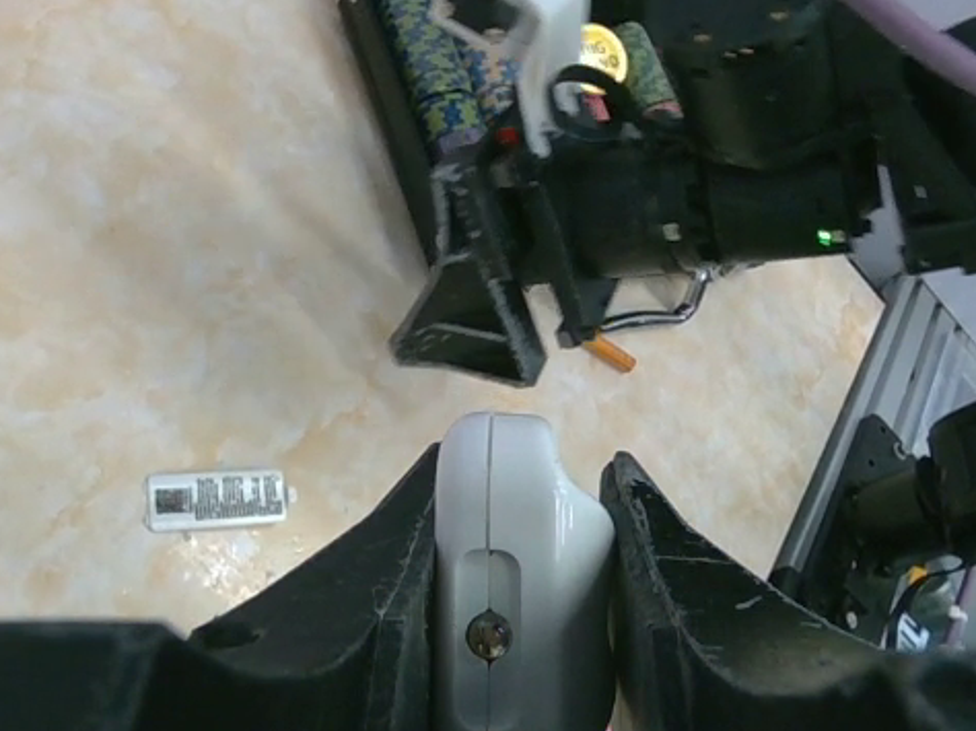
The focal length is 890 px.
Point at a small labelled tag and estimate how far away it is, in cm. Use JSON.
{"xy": [202, 501], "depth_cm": 37.5}
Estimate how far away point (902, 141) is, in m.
0.28
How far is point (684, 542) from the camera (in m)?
0.10
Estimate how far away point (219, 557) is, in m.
0.37
